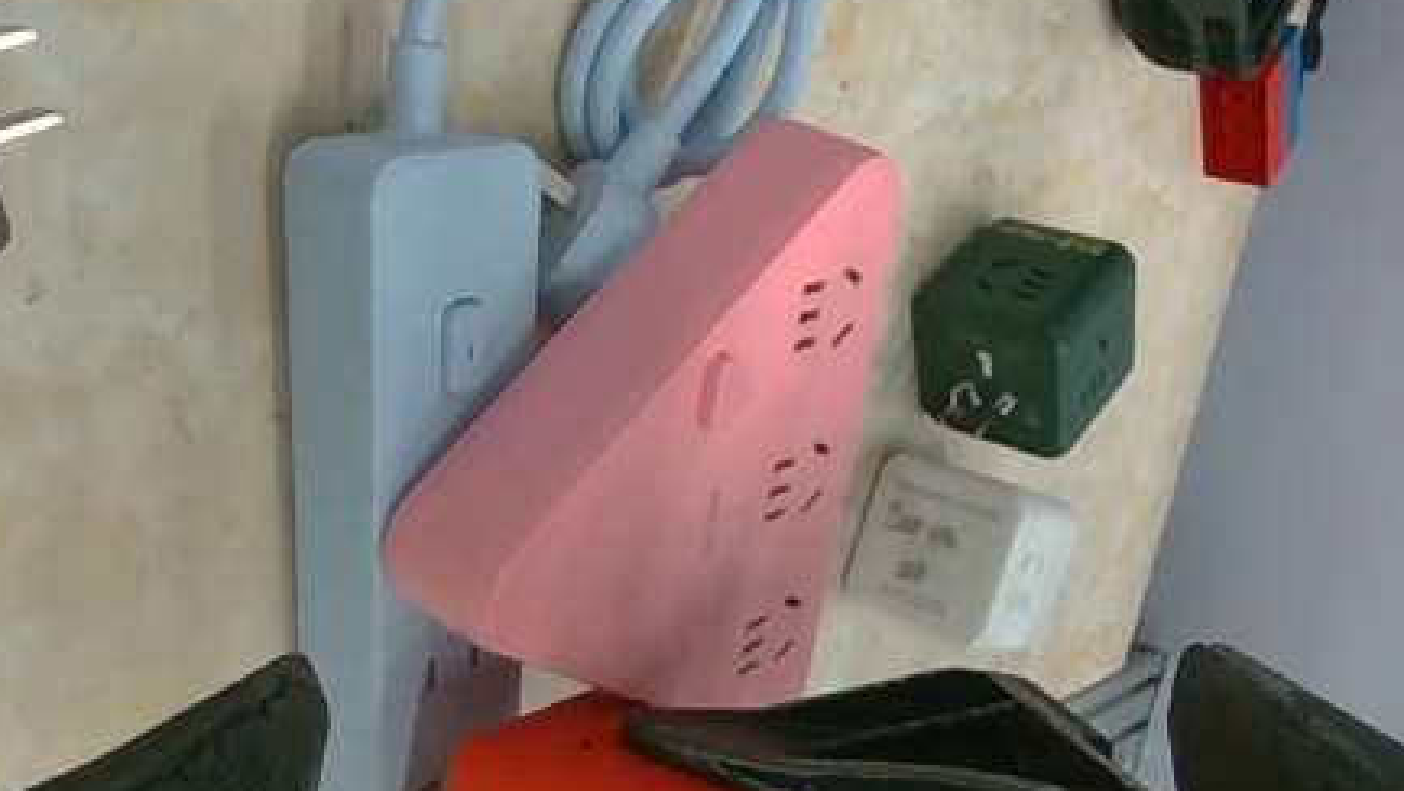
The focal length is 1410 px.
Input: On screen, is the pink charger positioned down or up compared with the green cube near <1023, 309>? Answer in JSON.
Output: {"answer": "down"}
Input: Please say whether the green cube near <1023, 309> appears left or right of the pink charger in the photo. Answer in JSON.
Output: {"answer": "right"}
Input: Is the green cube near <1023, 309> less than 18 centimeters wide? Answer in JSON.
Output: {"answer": true}
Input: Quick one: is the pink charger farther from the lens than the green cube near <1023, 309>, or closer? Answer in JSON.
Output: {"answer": "closer"}
